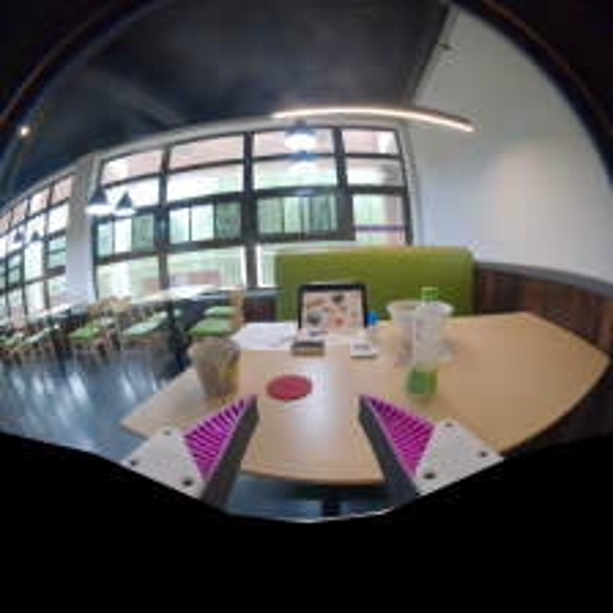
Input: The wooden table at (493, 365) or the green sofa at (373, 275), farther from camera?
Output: the green sofa
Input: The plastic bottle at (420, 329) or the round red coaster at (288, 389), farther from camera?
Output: the round red coaster
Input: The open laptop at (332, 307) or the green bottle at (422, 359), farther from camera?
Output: the open laptop
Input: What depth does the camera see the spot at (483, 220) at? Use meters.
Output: 1.380 m
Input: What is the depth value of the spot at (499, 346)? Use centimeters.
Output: 49.7 cm
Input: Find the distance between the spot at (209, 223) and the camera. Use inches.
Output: 117.4 in
